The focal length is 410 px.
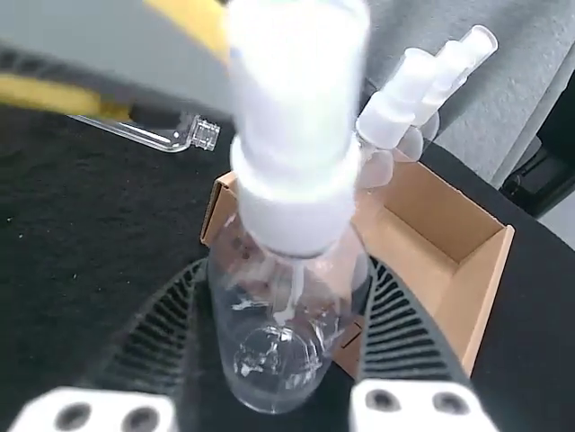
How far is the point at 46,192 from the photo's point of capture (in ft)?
0.747

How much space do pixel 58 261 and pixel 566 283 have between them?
1.249 ft

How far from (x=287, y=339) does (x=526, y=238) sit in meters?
0.337

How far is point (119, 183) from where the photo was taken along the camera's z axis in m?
0.249

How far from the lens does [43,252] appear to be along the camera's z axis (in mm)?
206

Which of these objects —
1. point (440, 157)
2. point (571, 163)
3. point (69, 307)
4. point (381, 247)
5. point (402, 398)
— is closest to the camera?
point (402, 398)

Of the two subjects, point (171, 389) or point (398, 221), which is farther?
point (398, 221)

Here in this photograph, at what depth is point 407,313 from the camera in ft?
0.331

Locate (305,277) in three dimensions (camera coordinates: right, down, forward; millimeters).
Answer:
(6, 16, 98)

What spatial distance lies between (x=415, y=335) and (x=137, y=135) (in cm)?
23.7

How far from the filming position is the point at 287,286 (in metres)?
0.100

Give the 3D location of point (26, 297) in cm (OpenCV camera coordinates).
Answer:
(-11.8, 4.0, 19.0)

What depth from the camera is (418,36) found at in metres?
0.557

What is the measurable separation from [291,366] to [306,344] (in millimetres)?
10

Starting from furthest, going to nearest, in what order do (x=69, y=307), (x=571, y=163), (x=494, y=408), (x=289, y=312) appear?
1. (x=571, y=163)
2. (x=494, y=408)
3. (x=69, y=307)
4. (x=289, y=312)

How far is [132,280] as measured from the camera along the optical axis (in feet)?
0.699

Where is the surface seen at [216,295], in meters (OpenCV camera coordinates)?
(-0.018, 0.024, 0.114)

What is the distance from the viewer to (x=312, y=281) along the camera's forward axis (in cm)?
10.0

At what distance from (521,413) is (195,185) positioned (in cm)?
24.5

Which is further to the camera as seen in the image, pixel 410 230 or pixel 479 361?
pixel 410 230

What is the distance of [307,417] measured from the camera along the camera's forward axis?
200 millimetres

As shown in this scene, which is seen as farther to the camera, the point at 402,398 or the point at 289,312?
the point at 289,312

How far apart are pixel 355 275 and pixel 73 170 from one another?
7.88 inches
